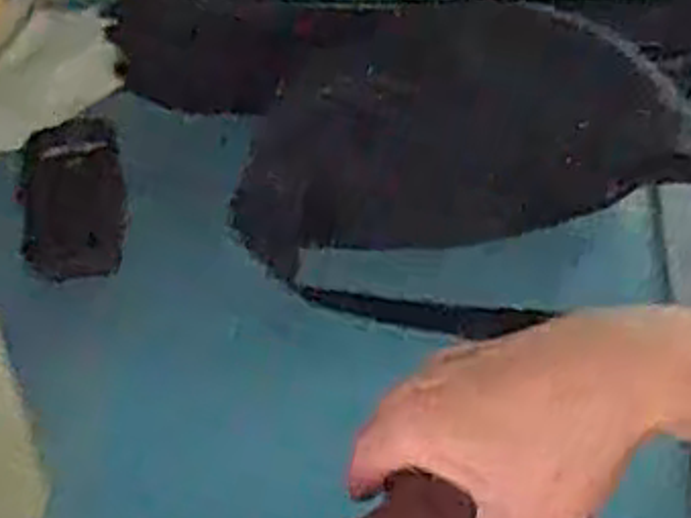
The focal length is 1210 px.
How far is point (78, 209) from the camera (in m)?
0.655
